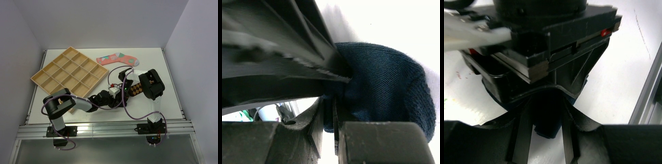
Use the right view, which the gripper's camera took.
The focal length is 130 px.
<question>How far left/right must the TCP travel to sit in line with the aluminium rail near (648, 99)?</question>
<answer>right 169 mm</answer>
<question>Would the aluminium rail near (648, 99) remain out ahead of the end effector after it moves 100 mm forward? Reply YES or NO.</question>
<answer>NO</answer>
